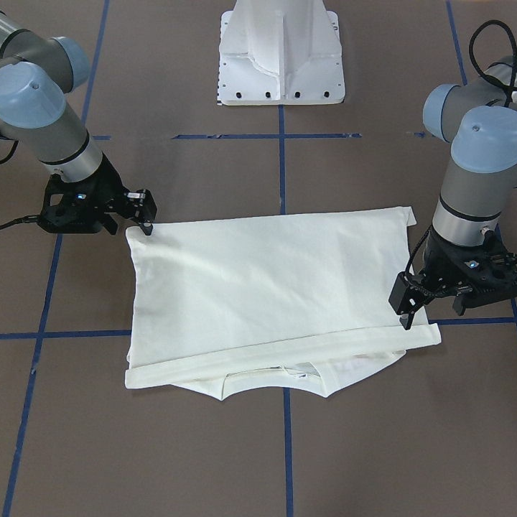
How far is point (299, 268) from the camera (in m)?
0.869
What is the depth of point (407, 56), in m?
1.113
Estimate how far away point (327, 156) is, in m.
0.979
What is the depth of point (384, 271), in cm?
86.5
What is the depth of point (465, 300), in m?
0.570
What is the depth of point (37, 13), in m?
1.112
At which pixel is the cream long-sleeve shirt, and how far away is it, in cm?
(223, 309), 82.9 cm
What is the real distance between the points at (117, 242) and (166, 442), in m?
0.360
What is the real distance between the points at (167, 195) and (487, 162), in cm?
61.5
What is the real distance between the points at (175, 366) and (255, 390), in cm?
13.1
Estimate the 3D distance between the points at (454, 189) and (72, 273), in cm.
65.4
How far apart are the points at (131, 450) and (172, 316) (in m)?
0.212
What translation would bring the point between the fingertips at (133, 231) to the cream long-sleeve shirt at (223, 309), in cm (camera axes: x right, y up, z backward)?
16.7, -13.2, 4.2
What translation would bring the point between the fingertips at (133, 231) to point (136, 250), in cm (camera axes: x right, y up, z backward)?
1.1, -3.3, 1.6
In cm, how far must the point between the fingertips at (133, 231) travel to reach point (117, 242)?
4.0
